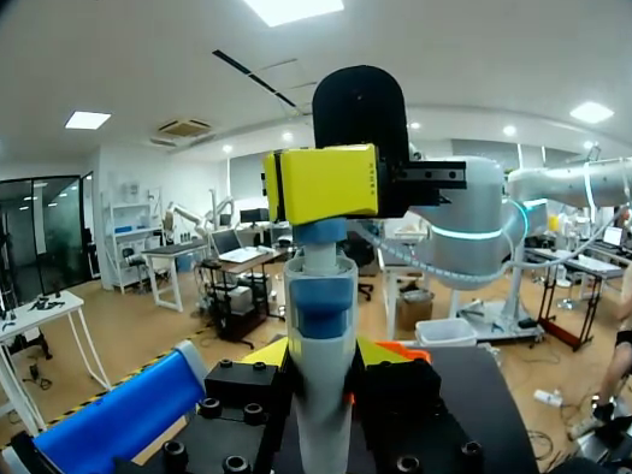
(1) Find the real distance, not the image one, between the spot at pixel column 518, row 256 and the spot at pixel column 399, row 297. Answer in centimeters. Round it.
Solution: 126 cm.
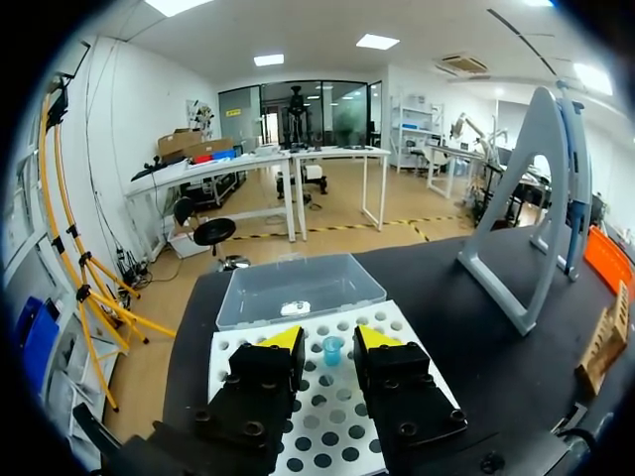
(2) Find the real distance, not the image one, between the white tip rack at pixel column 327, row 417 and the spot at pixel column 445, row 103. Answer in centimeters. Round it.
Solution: 566 cm.
